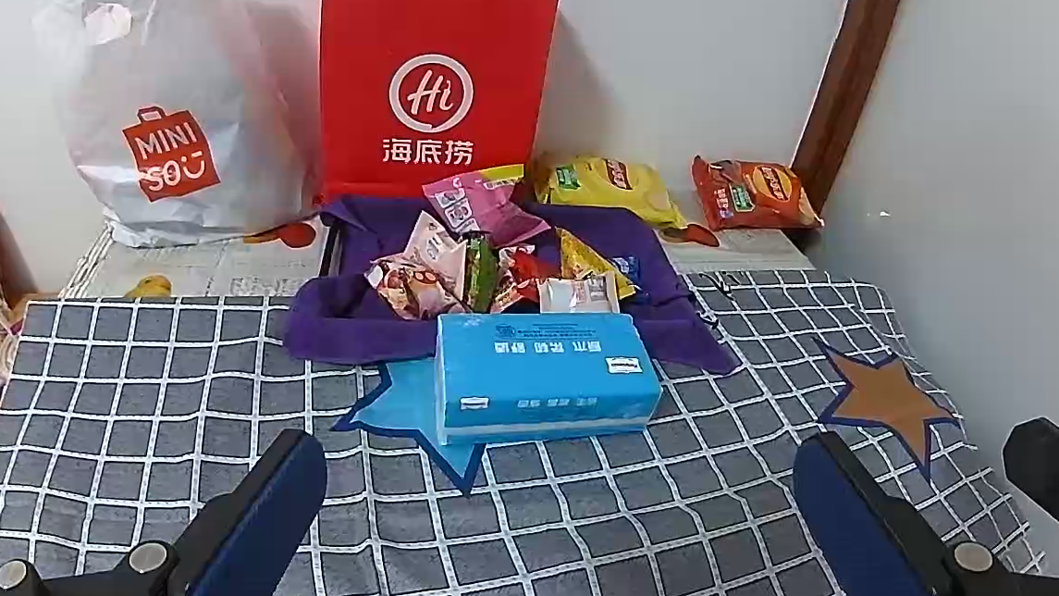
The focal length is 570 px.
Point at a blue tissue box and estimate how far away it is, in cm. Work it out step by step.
Position in the image: (511, 376)
Opposite edges: (437, 380), (656, 376)
Size in the image = √((656 − 437)² + (380 − 376)²) = 219 px
True size ≈ 15.5 cm
Depth = focal length × true size ÷ size in the image = 570 × 15.5 ÷ 219 = 40.3 cm
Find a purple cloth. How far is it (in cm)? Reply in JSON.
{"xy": [336, 317], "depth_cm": 44.9}
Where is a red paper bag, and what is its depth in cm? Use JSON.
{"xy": [433, 63], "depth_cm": 52.0}
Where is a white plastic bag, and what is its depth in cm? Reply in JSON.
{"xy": [166, 92], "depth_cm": 40.7}
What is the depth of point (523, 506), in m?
0.36
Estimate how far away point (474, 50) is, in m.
0.52
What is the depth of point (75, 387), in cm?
33.3
